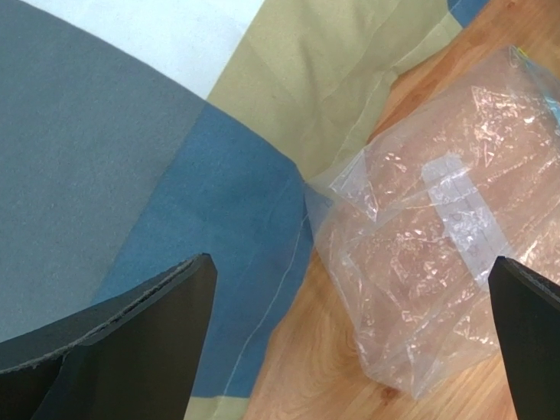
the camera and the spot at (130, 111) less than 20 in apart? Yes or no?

yes

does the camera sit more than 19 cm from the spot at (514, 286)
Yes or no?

no

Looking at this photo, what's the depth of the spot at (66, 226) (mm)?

~279 mm

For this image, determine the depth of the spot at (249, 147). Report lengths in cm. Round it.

~31 cm

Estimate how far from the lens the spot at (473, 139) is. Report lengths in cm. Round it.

~41 cm

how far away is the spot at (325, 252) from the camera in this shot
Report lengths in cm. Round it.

~39 cm

